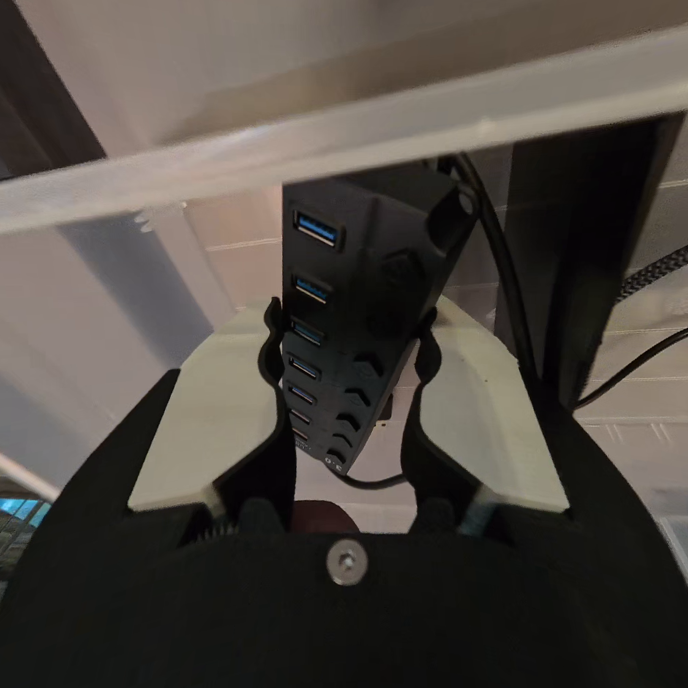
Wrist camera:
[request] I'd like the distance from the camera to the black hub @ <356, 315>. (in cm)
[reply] It's roughly 10.1cm from the lens.
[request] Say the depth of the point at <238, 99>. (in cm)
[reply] Somewhere near 11.3cm.
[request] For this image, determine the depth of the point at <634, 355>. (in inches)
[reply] 6.5in, roughly.
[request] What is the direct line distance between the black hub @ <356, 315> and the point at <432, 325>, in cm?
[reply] approx 2.4cm
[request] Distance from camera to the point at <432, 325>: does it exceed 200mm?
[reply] Nope
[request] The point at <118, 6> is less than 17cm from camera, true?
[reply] Yep
